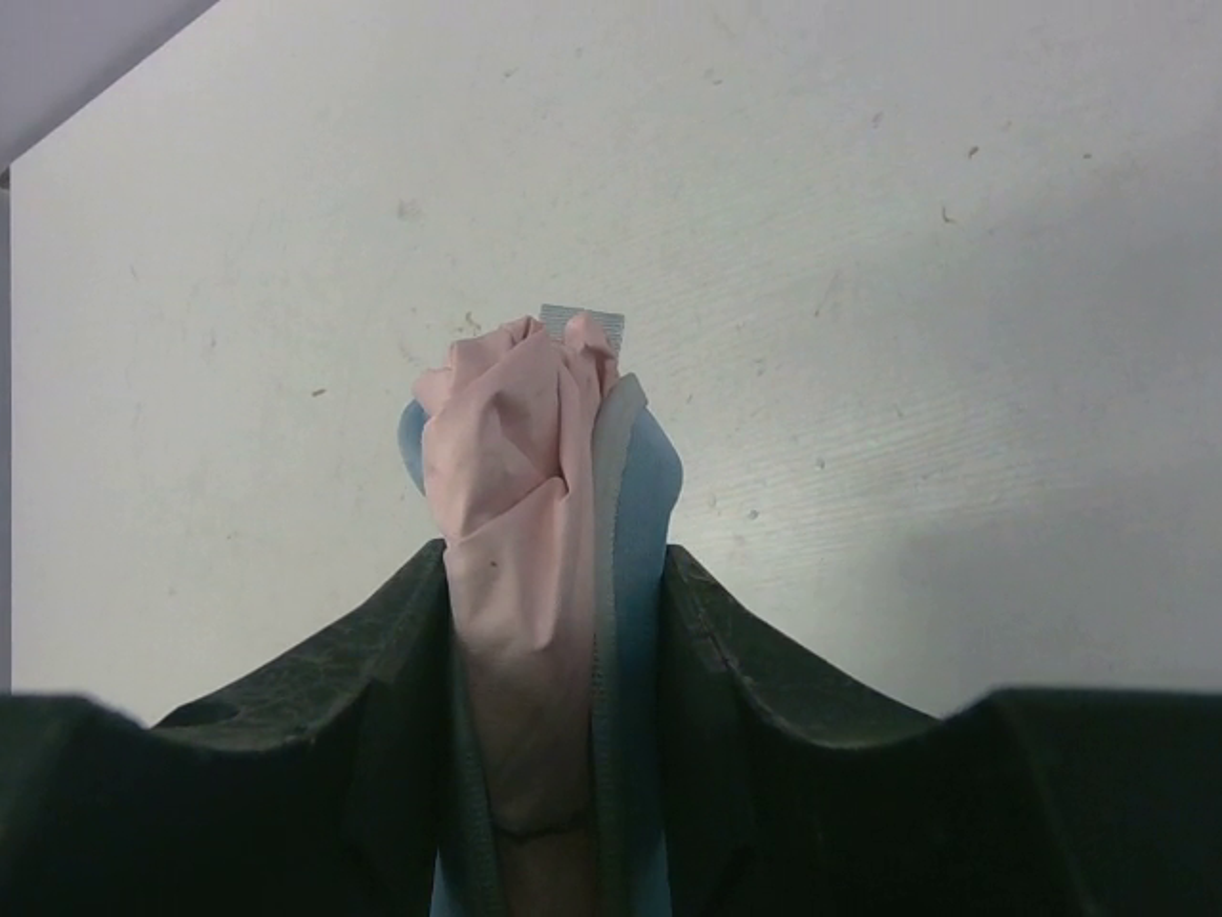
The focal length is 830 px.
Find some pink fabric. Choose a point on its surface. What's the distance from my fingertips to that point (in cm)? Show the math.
Where the fingertips would meet: at (553, 559), depth: about 14.9 cm
Pink fabric: at (512, 400), depth: about 11.6 cm
Ahead = object depth - fingertip depth = 11.6 - 14.9 = -3.3 cm
Right of the fingertips: about -0.5 cm
Down from the fingertips: about -2.6 cm
Straight-line distance = sqrt(ahead^2 + right^2 + down^2) = sqrt((-3.3)^2 + (-0.5)^2 + (-2.6)^2) = 4.2 cm
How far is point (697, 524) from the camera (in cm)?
39.2
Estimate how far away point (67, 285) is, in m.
0.724
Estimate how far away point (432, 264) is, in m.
0.501
